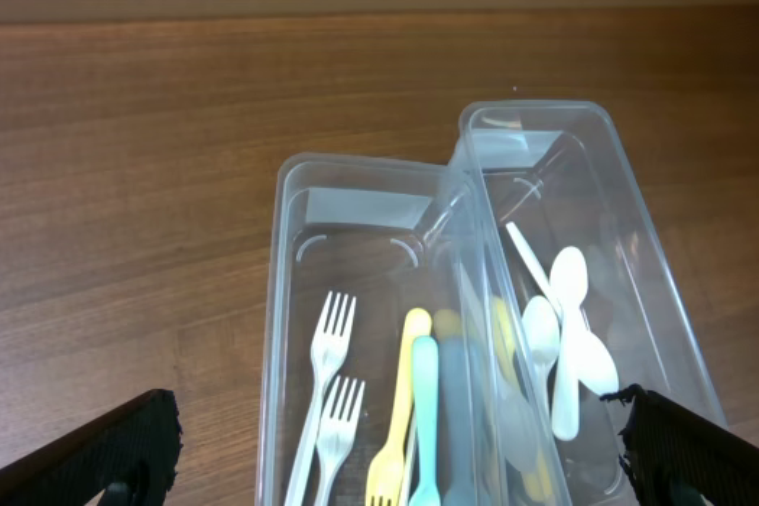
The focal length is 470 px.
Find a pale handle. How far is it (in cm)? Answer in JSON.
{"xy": [415, 330], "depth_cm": 36.8}
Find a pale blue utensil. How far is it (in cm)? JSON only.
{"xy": [425, 356], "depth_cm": 35.5}
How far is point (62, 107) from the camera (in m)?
0.37
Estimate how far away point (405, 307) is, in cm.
38.3
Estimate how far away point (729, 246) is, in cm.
49.5
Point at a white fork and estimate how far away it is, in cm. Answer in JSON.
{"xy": [339, 419], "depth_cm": 33.8}
